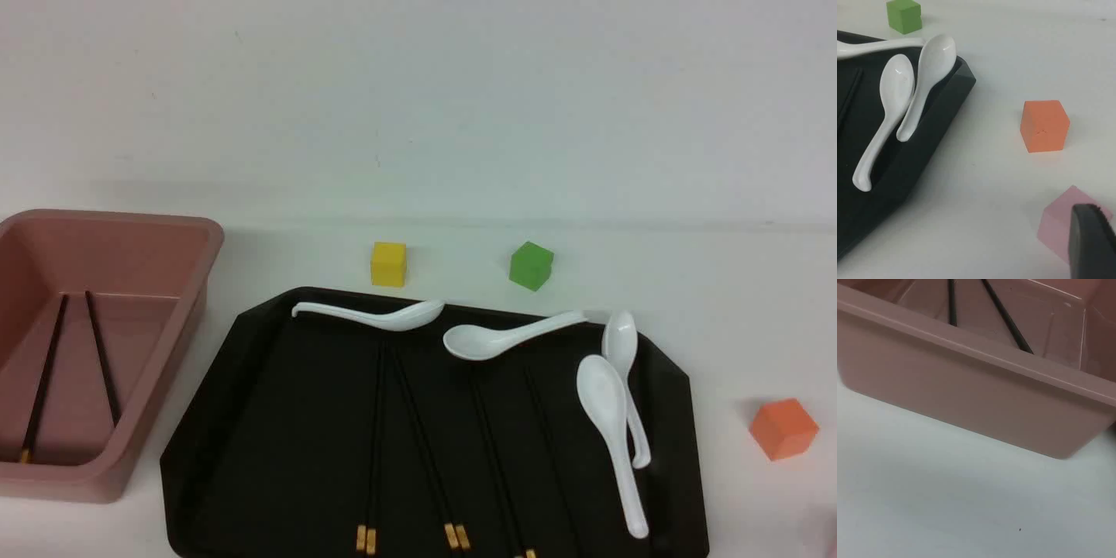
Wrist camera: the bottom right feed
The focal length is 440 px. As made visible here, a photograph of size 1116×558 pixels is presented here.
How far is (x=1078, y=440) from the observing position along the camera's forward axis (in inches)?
10.60

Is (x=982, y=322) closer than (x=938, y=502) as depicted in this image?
No

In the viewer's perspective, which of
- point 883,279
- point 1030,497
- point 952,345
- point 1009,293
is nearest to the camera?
point 952,345

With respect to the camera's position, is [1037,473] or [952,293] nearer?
[1037,473]

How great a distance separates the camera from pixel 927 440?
11.04 inches

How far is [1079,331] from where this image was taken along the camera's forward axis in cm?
41.8

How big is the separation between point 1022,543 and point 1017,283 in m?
0.29

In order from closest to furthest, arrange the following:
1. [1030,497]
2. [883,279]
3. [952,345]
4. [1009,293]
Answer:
[952,345], [1030,497], [883,279], [1009,293]

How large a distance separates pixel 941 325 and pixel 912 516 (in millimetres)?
104

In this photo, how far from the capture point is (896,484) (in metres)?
0.25

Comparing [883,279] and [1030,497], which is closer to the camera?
[1030,497]

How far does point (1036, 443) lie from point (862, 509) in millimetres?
116

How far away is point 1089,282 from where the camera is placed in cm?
44.3

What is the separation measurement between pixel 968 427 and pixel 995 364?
83 millimetres

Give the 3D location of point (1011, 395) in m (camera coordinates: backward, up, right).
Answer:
(-0.247, 0.013, 0.020)

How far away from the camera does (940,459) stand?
0.27 metres

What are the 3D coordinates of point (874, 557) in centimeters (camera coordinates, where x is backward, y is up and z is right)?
(-22.0, -6.9, -5.1)

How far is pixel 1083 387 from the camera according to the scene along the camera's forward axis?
0.21 m

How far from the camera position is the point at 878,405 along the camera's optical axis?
0.29 meters

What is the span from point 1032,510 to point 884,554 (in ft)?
0.30

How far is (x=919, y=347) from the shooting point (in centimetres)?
23.3

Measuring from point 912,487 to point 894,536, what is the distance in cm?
3.3

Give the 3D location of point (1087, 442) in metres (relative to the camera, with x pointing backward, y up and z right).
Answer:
(-0.268, -0.015, 0.069)
